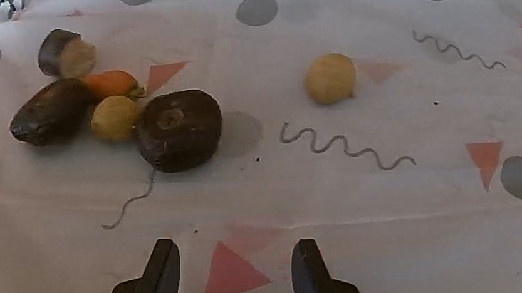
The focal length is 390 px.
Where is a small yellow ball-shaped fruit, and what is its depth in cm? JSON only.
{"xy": [331, 72], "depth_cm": 19.2}
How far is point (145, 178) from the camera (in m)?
0.181
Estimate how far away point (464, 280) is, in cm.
13.0
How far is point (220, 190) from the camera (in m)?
0.173
